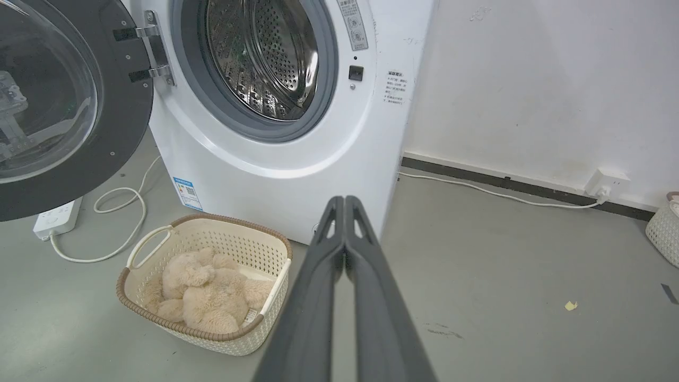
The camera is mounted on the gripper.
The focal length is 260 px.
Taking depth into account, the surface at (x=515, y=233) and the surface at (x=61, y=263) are 1289 millimeters apart.
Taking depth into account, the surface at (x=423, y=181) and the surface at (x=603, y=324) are 626 millimeters apart.
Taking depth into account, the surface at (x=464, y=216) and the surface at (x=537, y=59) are 504 millimeters apart.
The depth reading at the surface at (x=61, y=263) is 648 millimeters.
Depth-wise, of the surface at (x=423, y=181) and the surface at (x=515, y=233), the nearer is the surface at (x=515, y=233).
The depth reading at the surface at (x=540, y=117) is 805 millimeters.
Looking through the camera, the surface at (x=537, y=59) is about 724 millimeters away.
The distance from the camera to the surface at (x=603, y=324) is 582 millimeters.
